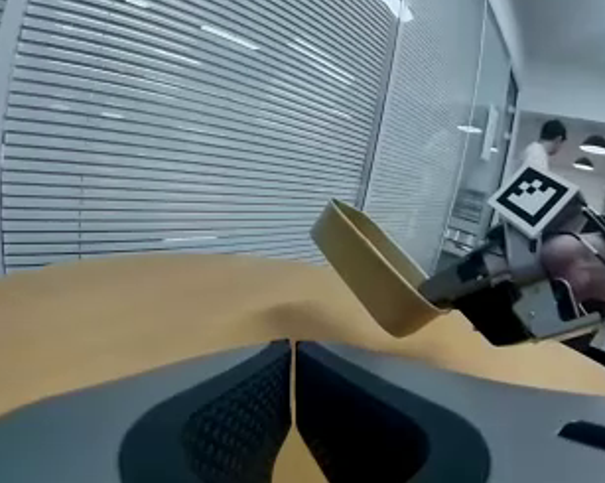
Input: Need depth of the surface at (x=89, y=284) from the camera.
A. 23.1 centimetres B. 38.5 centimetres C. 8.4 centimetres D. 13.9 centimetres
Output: B
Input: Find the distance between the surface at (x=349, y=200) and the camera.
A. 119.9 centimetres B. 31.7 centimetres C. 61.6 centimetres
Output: A
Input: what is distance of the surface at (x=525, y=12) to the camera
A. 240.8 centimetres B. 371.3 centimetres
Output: A
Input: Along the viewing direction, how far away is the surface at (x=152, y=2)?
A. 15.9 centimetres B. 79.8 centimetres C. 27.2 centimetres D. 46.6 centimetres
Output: D
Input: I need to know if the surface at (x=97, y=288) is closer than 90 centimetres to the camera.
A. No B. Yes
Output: B
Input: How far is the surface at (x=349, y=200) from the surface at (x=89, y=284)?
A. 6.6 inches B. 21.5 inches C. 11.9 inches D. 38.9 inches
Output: D
